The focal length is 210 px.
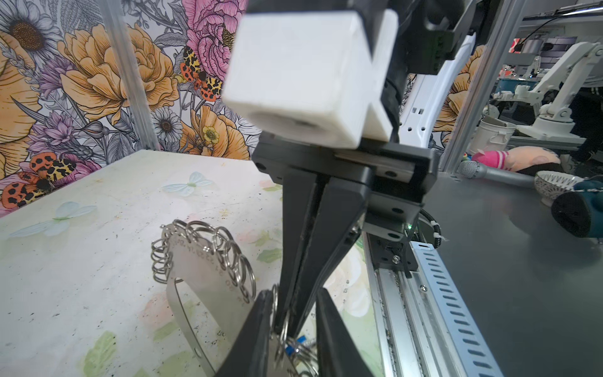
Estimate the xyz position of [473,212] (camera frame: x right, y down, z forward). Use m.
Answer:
(0.405, 0.066, 0.476)

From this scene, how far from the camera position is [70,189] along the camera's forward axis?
509 millimetres

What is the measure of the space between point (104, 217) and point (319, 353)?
0.52 meters

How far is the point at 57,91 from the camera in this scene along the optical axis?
51.8cm

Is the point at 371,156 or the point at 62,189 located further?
the point at 62,189

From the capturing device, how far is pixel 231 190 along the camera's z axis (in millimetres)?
527

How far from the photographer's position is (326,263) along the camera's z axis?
0.338 ft

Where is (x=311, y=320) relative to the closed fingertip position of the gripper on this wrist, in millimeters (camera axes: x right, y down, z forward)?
(23, 117, 180)

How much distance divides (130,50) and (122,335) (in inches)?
29.32

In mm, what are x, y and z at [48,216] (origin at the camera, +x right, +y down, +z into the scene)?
(-495, 67, 427)

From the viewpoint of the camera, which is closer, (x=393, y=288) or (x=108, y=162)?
(x=393, y=288)

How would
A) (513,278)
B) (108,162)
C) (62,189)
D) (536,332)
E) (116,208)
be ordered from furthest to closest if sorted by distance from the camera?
(108,162), (62,189), (116,208), (513,278), (536,332)

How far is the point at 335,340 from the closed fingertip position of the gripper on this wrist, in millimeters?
32

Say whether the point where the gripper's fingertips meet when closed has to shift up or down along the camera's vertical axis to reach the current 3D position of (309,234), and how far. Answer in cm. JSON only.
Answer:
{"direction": "up", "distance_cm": 2.4}

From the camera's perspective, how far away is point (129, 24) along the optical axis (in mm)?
626

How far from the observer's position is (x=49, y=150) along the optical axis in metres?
0.52

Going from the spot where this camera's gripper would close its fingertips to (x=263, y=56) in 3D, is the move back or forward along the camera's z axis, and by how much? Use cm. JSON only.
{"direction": "back", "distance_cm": 4.6}

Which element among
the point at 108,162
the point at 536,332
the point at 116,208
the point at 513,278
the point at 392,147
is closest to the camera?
the point at 392,147

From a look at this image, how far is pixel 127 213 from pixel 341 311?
17.79 inches

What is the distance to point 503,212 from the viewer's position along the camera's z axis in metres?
0.48

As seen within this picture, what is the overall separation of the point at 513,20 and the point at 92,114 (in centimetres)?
108.2

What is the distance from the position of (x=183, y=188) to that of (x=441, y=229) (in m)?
0.58

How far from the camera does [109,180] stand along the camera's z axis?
0.55m

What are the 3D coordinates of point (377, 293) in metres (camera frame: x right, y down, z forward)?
(0.124, 0.155, 0.312)

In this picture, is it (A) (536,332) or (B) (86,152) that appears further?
(B) (86,152)

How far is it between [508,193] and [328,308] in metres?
0.72

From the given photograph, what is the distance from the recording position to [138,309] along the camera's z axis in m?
0.28
